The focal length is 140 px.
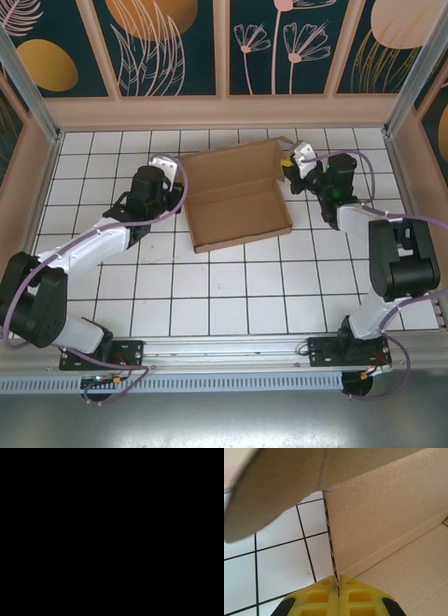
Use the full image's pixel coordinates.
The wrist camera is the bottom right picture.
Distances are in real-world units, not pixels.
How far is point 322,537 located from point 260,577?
13.7cm

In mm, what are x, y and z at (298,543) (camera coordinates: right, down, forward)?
(-76, 23, 286)

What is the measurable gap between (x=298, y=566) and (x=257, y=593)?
3.12 inches

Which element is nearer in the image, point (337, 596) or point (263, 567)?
point (337, 596)

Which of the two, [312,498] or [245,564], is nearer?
[245,564]

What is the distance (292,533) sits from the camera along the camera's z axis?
299 mm

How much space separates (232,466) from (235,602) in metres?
0.33

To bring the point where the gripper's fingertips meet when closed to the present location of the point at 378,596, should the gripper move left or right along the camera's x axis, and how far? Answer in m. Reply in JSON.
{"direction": "right", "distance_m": 0.019}

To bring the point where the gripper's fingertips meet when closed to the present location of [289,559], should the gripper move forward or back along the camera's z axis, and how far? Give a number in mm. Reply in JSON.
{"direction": "forward", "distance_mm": 173}

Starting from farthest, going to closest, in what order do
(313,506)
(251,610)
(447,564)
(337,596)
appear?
(313,506), (447,564), (251,610), (337,596)

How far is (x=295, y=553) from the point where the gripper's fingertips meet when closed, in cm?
19.7

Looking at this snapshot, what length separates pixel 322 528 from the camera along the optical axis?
30.7cm

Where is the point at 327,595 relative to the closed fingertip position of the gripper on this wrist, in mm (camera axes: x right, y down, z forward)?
(-5, -2, -24)

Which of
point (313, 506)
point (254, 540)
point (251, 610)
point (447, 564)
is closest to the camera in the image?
point (251, 610)

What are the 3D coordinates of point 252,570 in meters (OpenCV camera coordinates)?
(-0.153, 0.070, 0.254)

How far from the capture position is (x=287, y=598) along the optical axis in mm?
64

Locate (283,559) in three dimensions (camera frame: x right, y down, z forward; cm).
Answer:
(-10.1, 5.2, 26.7)

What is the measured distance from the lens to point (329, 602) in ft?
0.20

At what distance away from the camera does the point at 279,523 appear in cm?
31.3

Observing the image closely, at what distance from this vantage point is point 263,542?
11.26 inches

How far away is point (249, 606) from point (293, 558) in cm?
10.3

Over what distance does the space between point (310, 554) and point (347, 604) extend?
0.22 m

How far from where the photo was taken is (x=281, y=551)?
0.28 m

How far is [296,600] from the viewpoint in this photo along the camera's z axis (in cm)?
6.3

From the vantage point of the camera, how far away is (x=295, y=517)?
1.055 feet

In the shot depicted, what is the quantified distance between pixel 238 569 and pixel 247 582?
0.113 ft
